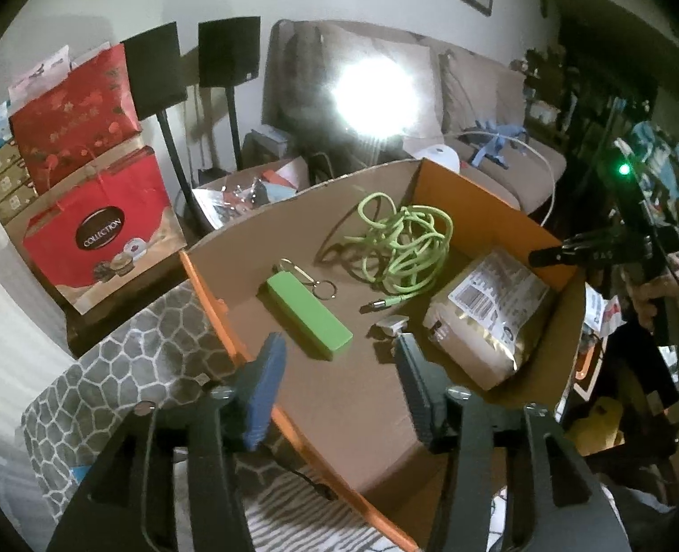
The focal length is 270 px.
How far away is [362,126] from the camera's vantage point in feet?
1.876

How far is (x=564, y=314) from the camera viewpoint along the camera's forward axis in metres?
0.200

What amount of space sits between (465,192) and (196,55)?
88.2cm

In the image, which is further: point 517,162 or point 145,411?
point 517,162

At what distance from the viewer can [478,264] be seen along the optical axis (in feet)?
0.813

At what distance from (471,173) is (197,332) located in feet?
3.412

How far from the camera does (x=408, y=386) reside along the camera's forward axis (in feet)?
0.306

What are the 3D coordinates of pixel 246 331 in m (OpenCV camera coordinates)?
(-0.088, 0.053, 0.245)

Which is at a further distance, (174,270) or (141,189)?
(174,270)

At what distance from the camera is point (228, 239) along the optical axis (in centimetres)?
21.2

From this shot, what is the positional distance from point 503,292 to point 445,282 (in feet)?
0.253

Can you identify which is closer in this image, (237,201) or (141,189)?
(141,189)

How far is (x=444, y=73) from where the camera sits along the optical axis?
38.43 inches

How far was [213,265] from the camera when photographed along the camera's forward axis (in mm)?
213

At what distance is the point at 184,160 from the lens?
0.852 meters

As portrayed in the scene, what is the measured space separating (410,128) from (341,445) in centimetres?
101.1

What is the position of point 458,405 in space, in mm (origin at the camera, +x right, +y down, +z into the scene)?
(36, 39, 71)

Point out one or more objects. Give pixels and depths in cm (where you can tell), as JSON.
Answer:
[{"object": "cable", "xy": [400, 246]}, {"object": "green power bank", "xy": [309, 315], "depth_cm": 23.7}]
